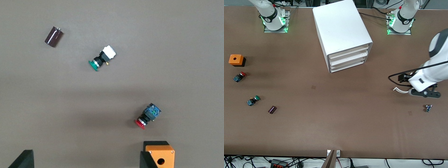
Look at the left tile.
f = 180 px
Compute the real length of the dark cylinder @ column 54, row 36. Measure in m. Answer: 0.055 meters
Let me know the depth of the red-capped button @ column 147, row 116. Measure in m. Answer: 0.541 meters
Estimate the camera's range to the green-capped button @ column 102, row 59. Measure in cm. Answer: 51.8 centimeters
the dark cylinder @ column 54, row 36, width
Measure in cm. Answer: 3.3 centimeters
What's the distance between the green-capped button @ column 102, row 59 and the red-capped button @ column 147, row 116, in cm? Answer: 21.4 centimeters
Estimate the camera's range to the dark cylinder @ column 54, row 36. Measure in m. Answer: 0.508 meters
